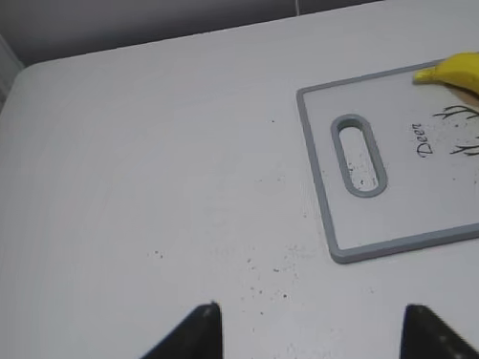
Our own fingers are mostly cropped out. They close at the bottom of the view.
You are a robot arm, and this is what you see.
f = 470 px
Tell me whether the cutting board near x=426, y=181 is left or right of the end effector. right
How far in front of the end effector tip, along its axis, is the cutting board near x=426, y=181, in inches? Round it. 12
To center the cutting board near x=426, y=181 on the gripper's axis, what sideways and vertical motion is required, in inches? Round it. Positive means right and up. 4, -2
